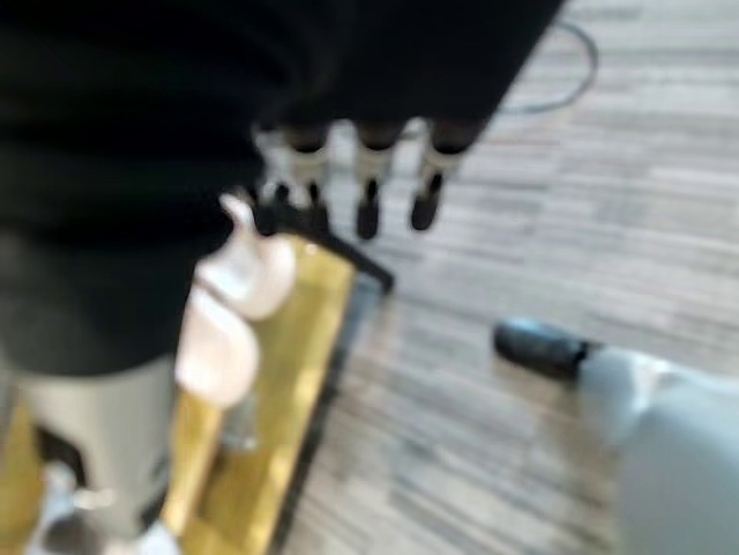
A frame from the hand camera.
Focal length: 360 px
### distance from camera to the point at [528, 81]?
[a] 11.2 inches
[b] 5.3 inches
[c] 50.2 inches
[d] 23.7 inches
[d]

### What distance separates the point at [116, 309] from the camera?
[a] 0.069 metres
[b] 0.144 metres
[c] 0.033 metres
[a]

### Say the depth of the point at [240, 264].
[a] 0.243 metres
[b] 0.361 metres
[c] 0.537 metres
[b]

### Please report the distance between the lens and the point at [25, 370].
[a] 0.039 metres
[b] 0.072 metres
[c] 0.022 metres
[b]

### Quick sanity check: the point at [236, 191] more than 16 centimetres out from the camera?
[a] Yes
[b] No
[b]

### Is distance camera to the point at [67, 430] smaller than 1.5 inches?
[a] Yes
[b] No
[b]

